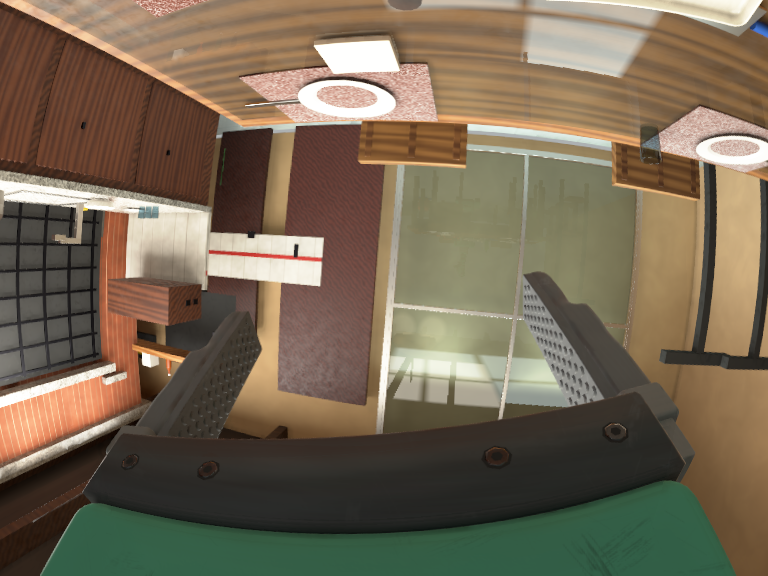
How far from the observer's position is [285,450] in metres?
0.063

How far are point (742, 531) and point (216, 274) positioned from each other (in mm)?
5204

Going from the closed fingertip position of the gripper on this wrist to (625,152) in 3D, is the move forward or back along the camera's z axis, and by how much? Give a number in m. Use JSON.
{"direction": "forward", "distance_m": 1.150}

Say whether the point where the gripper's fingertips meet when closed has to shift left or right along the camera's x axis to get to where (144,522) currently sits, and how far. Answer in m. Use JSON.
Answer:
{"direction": "left", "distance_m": 0.041}

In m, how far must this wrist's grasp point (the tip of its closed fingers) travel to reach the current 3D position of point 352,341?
3.352

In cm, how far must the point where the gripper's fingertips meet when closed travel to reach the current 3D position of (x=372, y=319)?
331.9

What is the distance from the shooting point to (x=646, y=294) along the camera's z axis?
3.071 meters

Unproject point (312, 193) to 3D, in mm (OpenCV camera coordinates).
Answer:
(-659, -872, 3442)

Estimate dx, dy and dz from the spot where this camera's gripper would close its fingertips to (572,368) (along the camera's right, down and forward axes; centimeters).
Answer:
(5.1, 1.1, -5.7)

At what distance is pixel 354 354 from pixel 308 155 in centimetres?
190.1

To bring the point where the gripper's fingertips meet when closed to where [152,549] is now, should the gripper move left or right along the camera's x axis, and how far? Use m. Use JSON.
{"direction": "left", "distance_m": 0.036}

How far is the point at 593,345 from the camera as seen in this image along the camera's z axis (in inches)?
3.66

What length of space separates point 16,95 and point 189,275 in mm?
2166

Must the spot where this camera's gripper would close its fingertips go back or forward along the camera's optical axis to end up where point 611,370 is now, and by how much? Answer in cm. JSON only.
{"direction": "back", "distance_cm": 7.0}

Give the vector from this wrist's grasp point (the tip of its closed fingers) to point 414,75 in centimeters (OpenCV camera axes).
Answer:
(6.9, -49.1, 62.6)

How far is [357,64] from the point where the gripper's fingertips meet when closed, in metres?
0.745

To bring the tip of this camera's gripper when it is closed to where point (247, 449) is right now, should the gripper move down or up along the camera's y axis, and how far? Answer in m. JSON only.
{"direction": "down", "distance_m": 0.019}

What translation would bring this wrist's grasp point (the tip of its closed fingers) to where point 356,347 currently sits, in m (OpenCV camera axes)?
(-0.249, 0.528, 3.303)

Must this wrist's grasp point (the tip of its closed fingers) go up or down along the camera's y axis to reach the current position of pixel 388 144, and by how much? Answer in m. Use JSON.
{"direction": "up", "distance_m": 0.595}

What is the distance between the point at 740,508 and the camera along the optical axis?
1.629m
